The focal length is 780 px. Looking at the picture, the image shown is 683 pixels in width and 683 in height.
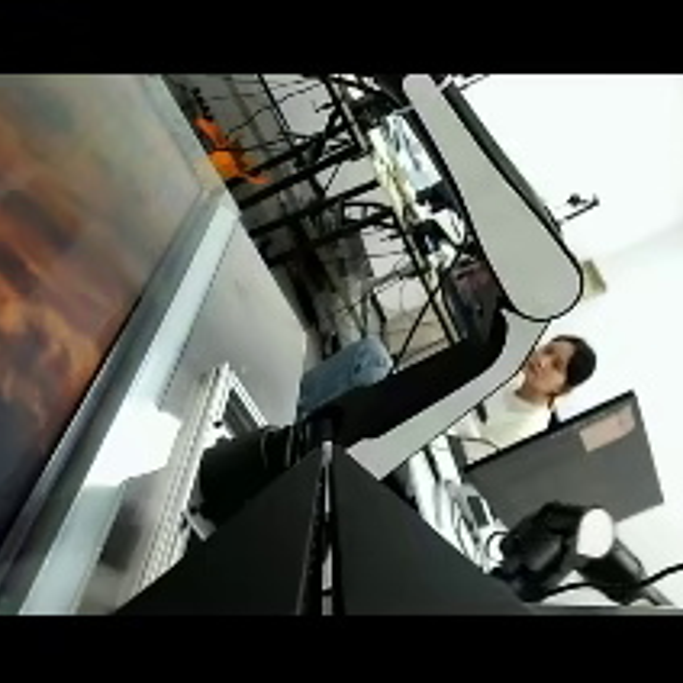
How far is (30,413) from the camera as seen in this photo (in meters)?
0.587

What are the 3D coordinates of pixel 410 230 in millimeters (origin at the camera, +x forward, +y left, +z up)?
(2713, -241, 388)

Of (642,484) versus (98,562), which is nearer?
(98,562)

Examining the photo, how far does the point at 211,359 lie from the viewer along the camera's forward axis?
89.4 cm

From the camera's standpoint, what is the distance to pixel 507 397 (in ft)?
8.547

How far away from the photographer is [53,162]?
72.6 centimetres

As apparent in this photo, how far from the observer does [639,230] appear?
4689 millimetres

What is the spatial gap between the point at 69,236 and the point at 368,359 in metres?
1.912

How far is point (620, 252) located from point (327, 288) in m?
1.894

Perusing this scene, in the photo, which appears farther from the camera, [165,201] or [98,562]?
[165,201]

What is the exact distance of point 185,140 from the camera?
107.1cm

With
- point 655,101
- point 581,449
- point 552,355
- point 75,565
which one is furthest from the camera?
point 655,101

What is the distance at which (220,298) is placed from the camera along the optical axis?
987 millimetres

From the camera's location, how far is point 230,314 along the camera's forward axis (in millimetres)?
997

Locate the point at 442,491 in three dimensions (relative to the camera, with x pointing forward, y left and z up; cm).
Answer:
(176.8, -23.2, -34.3)

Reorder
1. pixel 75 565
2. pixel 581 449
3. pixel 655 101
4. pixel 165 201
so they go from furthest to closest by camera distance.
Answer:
pixel 655 101 > pixel 581 449 > pixel 165 201 > pixel 75 565

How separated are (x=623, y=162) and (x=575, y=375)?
244.2cm

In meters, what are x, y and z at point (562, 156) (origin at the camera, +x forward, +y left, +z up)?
(4.437, -1.251, 1.052)

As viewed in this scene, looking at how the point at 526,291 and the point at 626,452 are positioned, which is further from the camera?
the point at 626,452

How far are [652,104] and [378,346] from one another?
2615mm

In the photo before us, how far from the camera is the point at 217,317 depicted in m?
0.956

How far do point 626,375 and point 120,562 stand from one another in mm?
3661

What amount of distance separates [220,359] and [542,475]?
0.914 m
